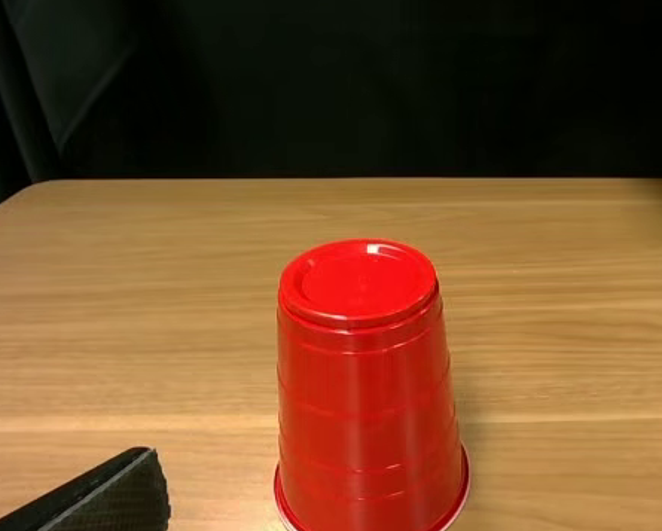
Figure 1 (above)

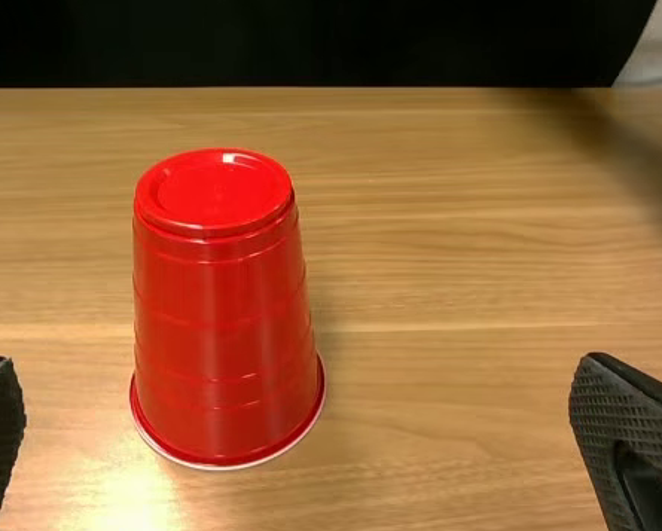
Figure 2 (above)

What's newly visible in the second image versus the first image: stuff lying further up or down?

Down

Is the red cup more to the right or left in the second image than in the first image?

Left

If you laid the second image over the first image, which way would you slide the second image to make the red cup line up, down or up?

Down

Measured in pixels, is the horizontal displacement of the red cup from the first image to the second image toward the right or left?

Left

